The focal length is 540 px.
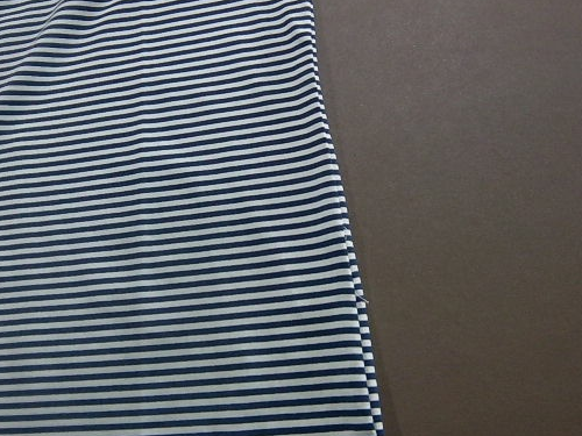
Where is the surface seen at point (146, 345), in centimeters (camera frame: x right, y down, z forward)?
(-7.5, 6.7, 28.1)

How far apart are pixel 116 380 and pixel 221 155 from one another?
0.436 feet

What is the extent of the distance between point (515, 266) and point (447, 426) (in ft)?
0.272

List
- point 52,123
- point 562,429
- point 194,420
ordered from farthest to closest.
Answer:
point 52,123, point 194,420, point 562,429

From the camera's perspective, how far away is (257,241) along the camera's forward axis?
11.30 inches

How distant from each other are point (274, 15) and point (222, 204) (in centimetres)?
12.4

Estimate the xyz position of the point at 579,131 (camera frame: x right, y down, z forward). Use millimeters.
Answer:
(149, -45, 277)

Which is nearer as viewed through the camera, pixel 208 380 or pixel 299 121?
pixel 208 380

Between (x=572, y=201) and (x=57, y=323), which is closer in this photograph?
(x=572, y=201)

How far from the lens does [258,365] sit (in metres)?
0.268

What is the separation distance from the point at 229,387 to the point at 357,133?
0.151 meters

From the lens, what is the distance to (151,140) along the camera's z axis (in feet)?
1.037

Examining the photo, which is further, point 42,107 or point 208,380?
point 42,107

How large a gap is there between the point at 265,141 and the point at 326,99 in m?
0.043

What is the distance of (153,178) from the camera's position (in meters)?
0.308

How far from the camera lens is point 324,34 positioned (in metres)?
0.320

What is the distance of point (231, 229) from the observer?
0.956ft

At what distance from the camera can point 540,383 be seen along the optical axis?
9.72 inches

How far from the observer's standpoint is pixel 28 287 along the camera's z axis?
30.2 cm

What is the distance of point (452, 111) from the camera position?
29.2cm

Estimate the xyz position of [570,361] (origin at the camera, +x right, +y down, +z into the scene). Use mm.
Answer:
(129, 66, 247)

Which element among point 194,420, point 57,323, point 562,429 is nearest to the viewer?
point 562,429

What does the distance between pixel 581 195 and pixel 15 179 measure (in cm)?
31.6
